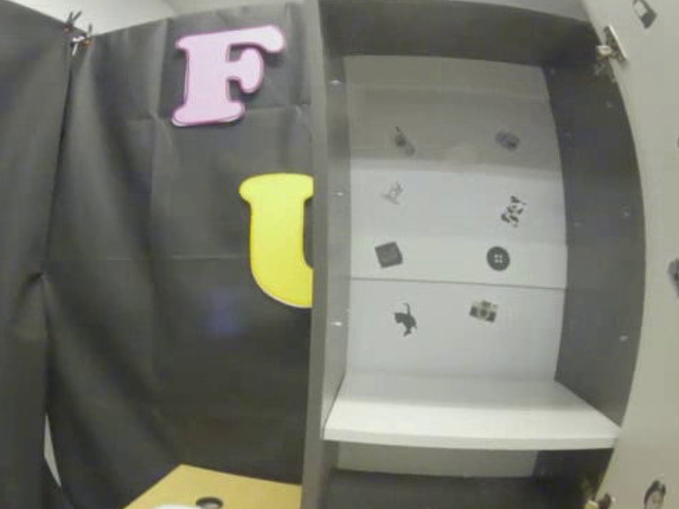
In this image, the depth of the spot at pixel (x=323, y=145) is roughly 16.5in.
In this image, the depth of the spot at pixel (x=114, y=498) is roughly 33.2in.
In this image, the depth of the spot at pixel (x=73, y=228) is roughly 36.0in.
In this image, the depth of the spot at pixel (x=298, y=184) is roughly 35.9in.
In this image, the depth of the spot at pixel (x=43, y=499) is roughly 28.7in.
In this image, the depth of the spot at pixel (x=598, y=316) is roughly 20.8in.
